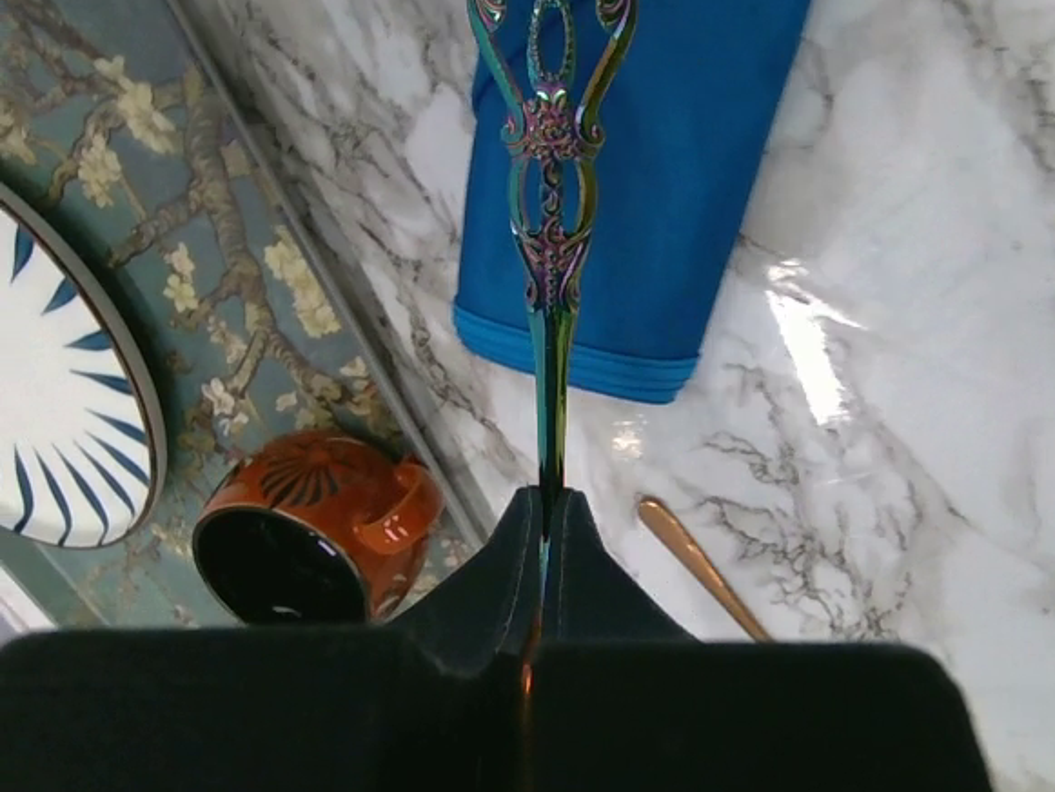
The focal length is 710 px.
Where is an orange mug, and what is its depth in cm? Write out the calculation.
Location: (353, 507)
Edge pixels: (213, 495), (417, 577)
Size in the image = √((417 - 213)² + (577 - 495)²) = 220 px
Physical size ≈ 7.8 cm
Depth = focal length · physical size / size in the image = 710 · 7.8 / 220 = 25.2 cm
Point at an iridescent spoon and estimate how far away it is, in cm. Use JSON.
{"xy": [551, 129], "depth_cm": 12.1}
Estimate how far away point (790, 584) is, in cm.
27.5
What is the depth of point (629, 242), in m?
0.20
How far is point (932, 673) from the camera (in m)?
0.03
